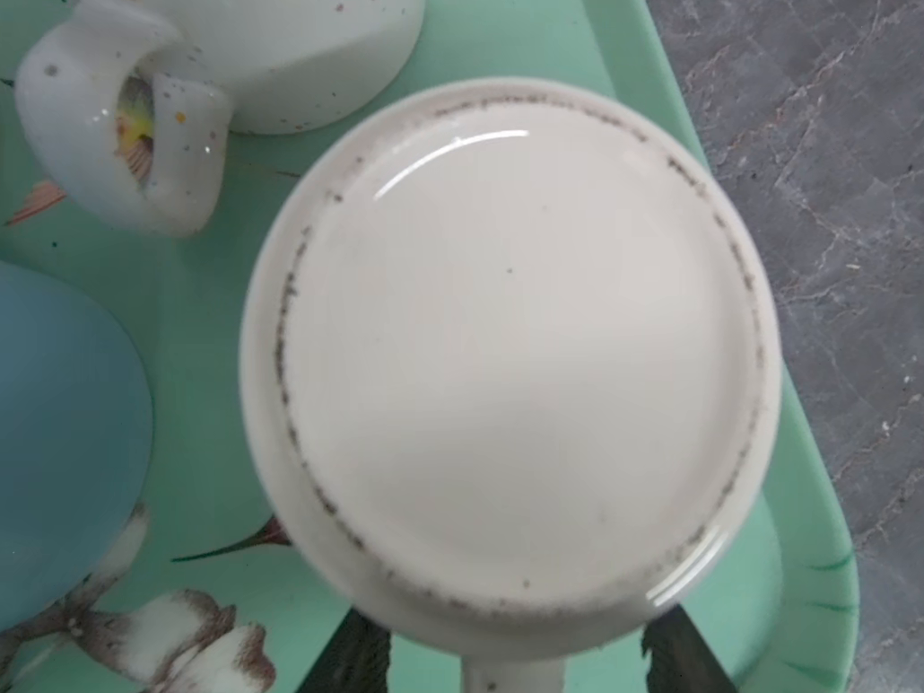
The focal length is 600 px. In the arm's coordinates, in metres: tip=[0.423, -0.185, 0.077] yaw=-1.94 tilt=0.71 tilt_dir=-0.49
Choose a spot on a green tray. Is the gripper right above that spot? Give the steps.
Green tray: pixel (610, 29)
Going straight down, the gripper lands at: (516, 629)
Error right in the image ~ 0.036 m
Error up in the image ~ 0.140 m
Image right, in the arm's axes = (cos(yaw), sin(yaw)) = (cos(-1.94), sin(-1.94)) = (-0.361, -0.933)
Image up, in the arm's axes = (-sin(yaw), cos(yaw)) = (0.933, -0.361)
Move = error right * image right + error up * image up = 0.036 * (-0.361, -0.933) + 0.140 * (0.933, -0.361) = (0.118, -0.084) m
Target = tip + move = (0.423, -0.185) + (0.118, -0.084) = (0.541, -0.269) m
Length of the move = sqrt(0.118**2 + (-0.084)**2) = 0.145 m
Lined up (within 0.02 m)? 0.145 >= 0.02, so no
